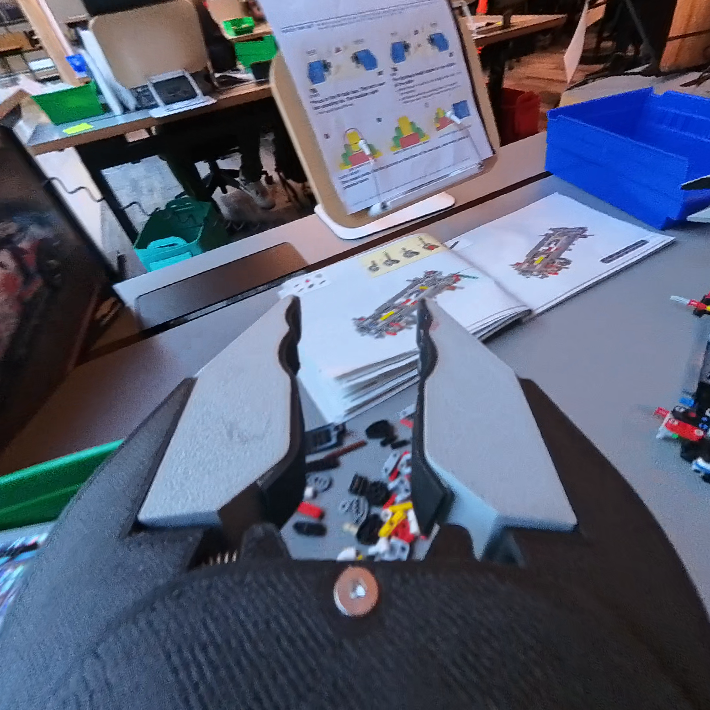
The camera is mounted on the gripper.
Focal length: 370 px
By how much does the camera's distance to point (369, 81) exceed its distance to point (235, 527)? ~42 centimeters
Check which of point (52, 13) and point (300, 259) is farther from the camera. Point (52, 13)
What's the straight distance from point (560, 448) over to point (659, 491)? ~30 centimeters
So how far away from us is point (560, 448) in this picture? ~8 centimeters
